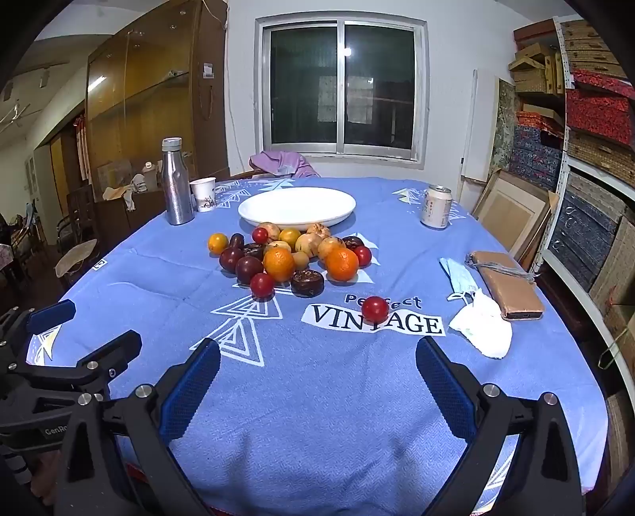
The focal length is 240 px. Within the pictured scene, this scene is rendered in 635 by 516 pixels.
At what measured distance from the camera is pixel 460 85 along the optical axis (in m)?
1.067

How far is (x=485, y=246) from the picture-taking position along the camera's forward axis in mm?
425

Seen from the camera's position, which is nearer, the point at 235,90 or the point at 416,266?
the point at 416,266

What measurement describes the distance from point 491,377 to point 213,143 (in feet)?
5.703

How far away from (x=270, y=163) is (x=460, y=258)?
1253 mm

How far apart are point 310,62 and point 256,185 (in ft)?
4.296

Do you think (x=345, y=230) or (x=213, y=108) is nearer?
(x=345, y=230)

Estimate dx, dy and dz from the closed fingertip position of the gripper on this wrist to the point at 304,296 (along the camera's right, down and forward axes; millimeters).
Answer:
(-20, -3, 187)

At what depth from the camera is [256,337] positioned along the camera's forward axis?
0.242 metres

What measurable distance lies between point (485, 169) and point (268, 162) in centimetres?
148.8

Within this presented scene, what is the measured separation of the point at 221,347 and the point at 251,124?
168.6 centimetres

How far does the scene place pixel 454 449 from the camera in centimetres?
13.1

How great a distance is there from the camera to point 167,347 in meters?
0.228

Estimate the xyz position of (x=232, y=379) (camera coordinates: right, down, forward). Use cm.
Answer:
(-8.1, 10.1, 20.2)

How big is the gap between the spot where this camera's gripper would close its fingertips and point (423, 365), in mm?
56

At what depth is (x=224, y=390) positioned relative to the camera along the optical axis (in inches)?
7.53

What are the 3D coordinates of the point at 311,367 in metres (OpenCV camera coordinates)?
(-0.007, 0.092, 0.219)

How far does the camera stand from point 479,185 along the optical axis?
141.6 cm

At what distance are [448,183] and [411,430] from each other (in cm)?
174.9

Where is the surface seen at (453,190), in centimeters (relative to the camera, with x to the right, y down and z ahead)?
(96.7, -58.0, 150.8)

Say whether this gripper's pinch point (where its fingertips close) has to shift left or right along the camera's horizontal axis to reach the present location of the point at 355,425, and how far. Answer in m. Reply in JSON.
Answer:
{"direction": "right", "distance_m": 0.028}

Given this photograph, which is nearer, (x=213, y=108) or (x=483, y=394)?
(x=483, y=394)

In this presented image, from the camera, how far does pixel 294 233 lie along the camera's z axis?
0.402m

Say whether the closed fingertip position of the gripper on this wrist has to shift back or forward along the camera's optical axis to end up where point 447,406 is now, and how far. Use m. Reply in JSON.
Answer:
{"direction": "back", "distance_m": 0.057}

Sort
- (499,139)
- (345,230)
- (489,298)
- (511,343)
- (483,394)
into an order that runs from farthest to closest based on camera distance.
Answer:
(499,139), (345,230), (489,298), (511,343), (483,394)

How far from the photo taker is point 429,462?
12.7 centimetres

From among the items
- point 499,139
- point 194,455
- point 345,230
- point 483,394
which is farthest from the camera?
point 499,139
